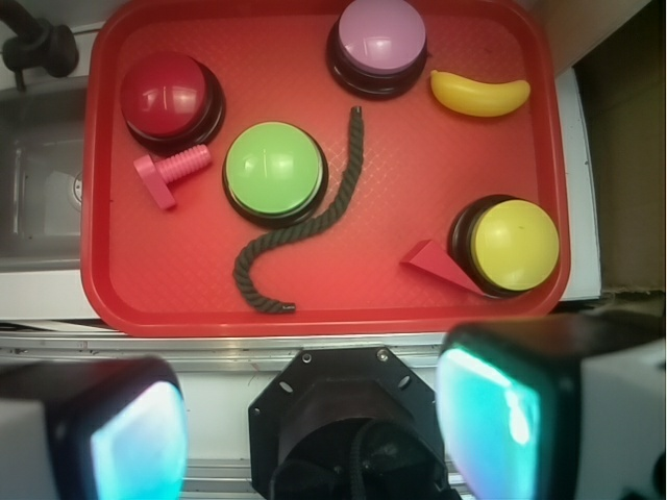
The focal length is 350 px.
### distance from camera to the spot at (550, 198)? Use a full sentence.
The picture puts the spot at (550, 198) at a depth of 29 cm.

### From this vantage point, how far off is the tray at (103, 303)? Use a full sentence.
The distance from the camera to the tray at (103, 303) is 28 cm.

